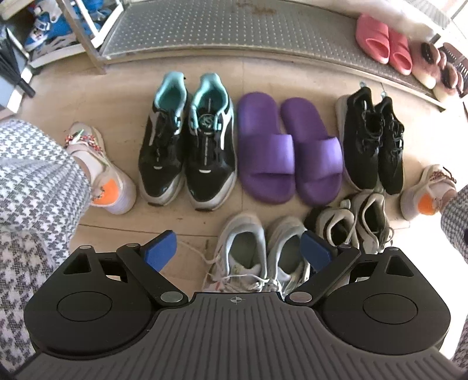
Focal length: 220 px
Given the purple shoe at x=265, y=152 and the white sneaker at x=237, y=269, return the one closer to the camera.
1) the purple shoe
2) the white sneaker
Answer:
2)
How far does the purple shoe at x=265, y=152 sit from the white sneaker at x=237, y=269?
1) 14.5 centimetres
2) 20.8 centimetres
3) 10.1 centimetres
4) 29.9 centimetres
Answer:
2)
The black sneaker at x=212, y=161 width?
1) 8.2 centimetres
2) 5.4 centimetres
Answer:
1)
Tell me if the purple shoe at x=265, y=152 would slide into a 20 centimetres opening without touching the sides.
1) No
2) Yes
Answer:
2)
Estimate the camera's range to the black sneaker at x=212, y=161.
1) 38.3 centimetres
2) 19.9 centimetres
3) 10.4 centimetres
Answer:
1)
